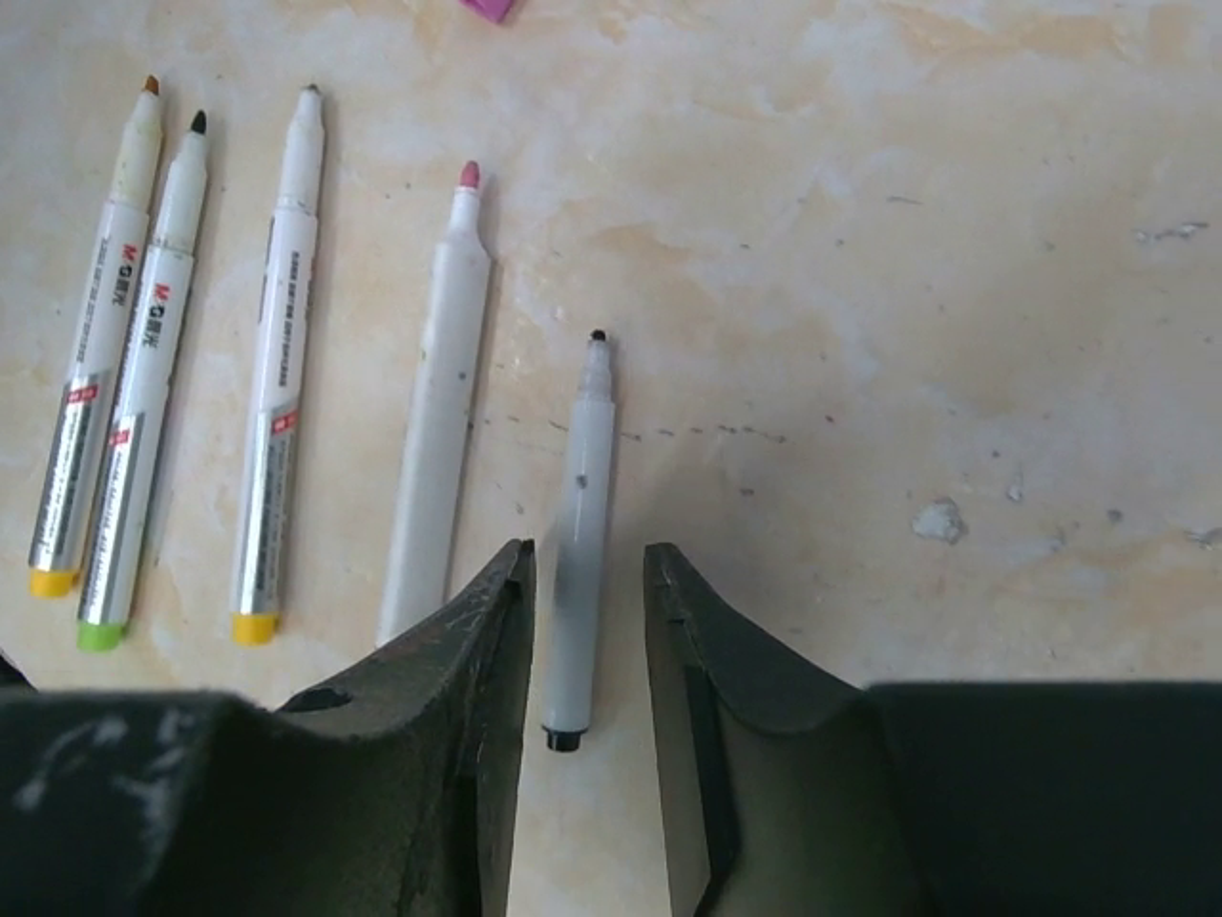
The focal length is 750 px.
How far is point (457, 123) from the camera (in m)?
0.17
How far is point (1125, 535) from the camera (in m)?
0.13
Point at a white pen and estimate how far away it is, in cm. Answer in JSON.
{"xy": [134, 440], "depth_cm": 18.0}
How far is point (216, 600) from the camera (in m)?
0.18
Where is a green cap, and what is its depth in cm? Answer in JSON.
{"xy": [96, 639], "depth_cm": 18.1}
